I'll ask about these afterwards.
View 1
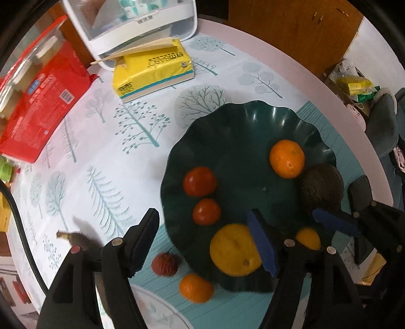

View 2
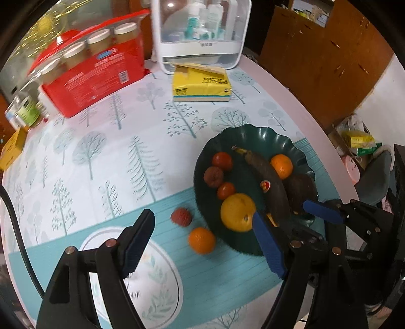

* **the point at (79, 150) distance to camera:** 27 cm
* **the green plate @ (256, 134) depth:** 29 cm
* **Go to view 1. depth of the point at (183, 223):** 16 cm
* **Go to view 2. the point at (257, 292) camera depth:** 19 cm
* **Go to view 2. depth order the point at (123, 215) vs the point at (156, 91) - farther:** the point at (156, 91)
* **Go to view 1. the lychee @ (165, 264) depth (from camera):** 14 cm
